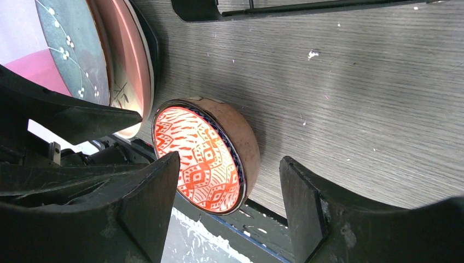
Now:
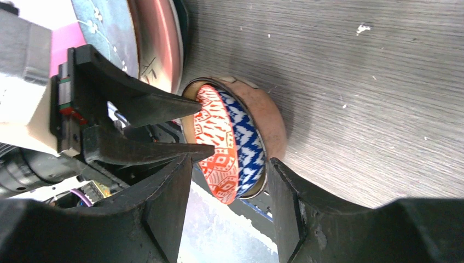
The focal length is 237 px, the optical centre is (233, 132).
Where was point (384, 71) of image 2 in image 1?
[334, 91]
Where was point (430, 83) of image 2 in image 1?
[371, 101]
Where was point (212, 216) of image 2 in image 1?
[190, 239]
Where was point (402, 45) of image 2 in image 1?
[345, 68]
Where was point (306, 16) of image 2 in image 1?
[264, 44]
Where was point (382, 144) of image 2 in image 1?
[340, 157]
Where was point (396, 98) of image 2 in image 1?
[346, 114]
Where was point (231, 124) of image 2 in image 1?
moved
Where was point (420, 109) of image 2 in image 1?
[367, 124]
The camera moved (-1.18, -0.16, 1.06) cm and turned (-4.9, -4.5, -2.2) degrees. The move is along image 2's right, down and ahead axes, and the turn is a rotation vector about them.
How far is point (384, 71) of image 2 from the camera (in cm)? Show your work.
Match in image 1: (334, 91)
Lens distortion: small
Without the rotation = (334, 91) rotated by (4.9, 4.5, 2.2) degrees = (361, 72)
Disparity in x = 361 - 384 = -23 px
Pixels from centre = 361 - 233 = 128 px
Depth = (focal length * move right - pixels from centre * move ahead) / disparity = (237 * (-1.18) - 128 * 1.06) / (-23) = (-279.66 - 135.68) / (-23) = -415.34 / (-23) = 18.1 cm
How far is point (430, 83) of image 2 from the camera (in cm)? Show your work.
Match in image 1: (371, 101)
Lens distortion: small
Without the rotation = (371, 101) rotated by (4.9, 4.5, 2.2) degrees = (401, 84)
Disparity in x = 401 - 430 = -29 px
Pixels from centre = 401 - 233 = 168 px
Depth = (focal length * move right - pixels from centre * move ahead) / disparity = (237 * (-1.18) - 168 * 1.06) / (-29) = (-279.66 - 178.08) / (-29) = -457.74 / (-29) = 15.8 cm
